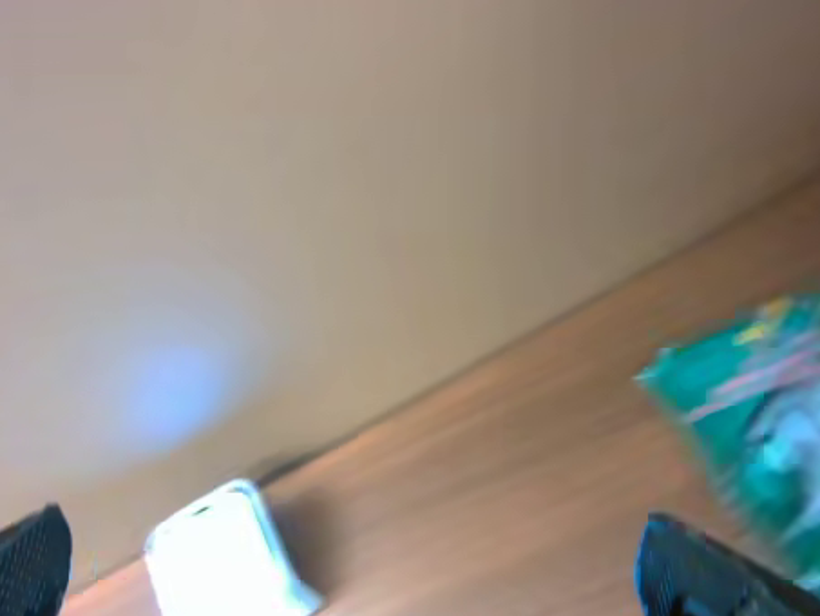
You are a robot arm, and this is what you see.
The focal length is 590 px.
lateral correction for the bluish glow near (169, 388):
left
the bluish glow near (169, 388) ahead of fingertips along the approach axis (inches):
14.0
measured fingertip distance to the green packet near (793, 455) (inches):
17.6
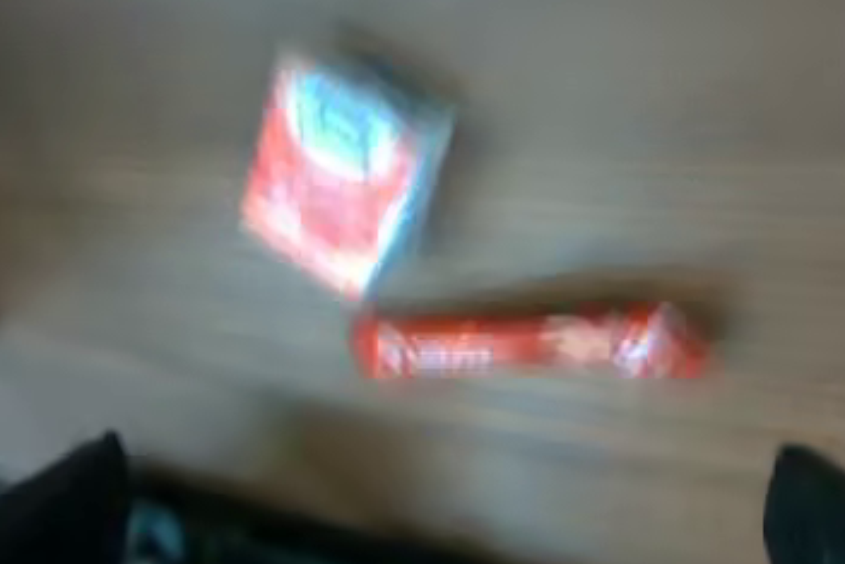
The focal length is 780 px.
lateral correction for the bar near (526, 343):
right
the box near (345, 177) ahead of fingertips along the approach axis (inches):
6.3
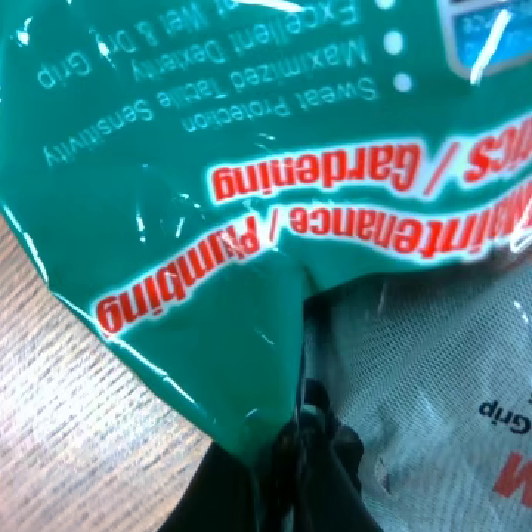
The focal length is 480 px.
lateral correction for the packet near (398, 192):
right
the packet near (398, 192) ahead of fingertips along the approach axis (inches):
0.5
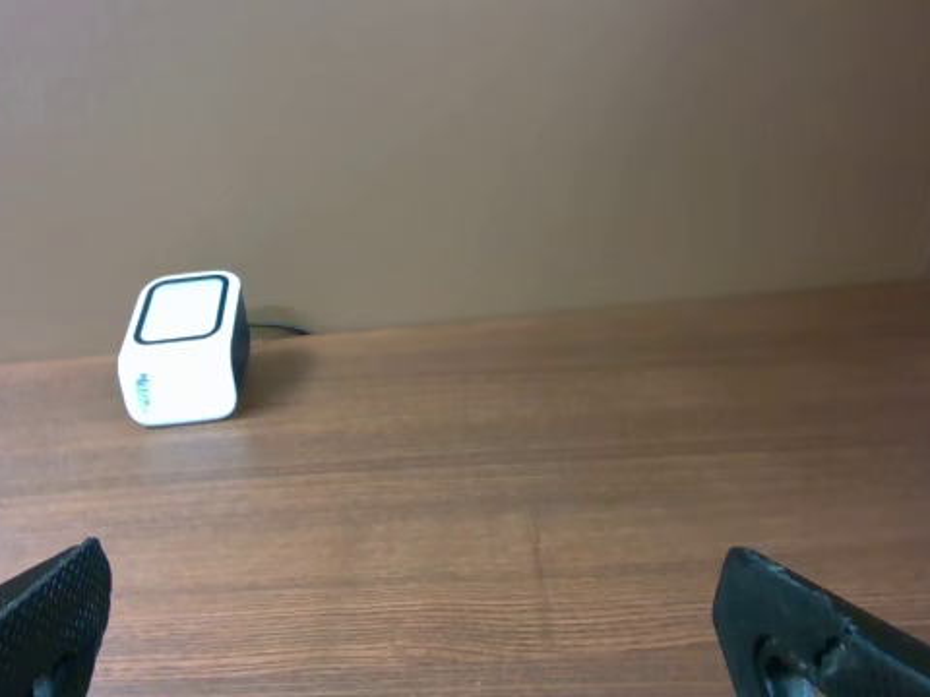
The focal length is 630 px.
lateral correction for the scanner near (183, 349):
left
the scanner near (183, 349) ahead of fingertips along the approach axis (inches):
14.5
